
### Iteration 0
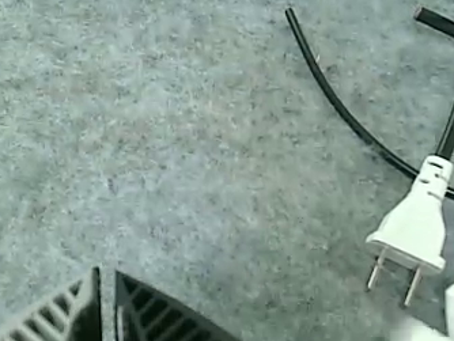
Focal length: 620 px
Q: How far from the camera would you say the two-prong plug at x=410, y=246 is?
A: ~17.0 centimetres
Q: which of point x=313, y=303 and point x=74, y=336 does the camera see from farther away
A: point x=313, y=303

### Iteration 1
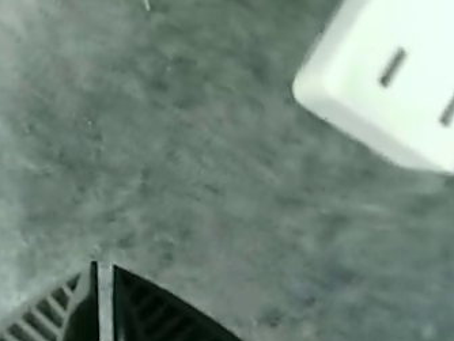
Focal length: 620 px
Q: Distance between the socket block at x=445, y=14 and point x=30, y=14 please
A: ~6.1 centimetres
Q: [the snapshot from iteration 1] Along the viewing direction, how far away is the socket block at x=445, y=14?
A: ~8.3 centimetres

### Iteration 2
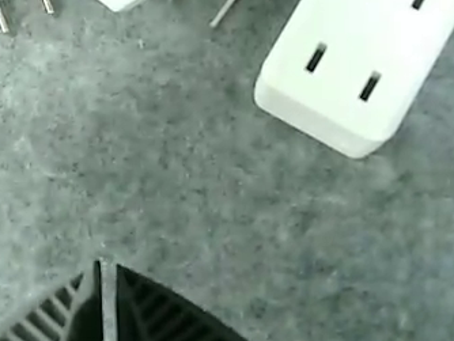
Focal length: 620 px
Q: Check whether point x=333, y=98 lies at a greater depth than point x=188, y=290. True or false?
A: false
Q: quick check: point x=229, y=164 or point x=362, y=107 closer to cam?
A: point x=362, y=107
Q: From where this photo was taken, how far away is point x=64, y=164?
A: ~12.7 centimetres
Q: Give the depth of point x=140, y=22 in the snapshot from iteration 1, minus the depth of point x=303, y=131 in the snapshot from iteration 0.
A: -8.6 centimetres

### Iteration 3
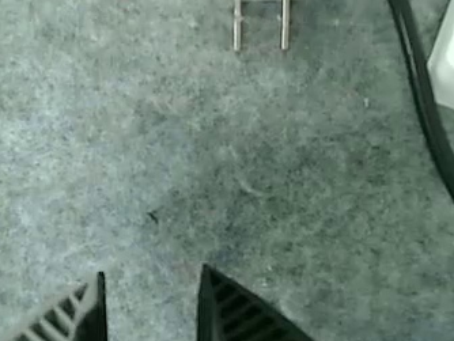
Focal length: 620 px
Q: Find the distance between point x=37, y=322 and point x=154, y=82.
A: ~6.1 centimetres
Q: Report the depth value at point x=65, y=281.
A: ~13.6 centimetres
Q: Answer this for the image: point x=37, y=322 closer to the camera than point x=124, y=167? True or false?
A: true
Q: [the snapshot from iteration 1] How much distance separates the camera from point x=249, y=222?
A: ~10.8 centimetres
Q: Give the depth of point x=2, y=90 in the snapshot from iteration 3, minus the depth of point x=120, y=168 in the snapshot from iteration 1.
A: 3.2 centimetres
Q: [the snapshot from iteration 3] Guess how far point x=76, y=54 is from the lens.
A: ~13.8 centimetres
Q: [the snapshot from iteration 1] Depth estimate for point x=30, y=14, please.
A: ~9.8 centimetres
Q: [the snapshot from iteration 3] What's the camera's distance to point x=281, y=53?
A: ~14.1 centimetres
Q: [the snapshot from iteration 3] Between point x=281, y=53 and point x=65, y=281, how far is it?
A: ~7.1 centimetres
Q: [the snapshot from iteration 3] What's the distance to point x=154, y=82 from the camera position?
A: ~13.9 centimetres
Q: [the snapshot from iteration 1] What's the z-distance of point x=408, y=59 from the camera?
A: ~8.2 centimetres
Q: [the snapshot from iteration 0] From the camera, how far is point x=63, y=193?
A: ~16.4 centimetres
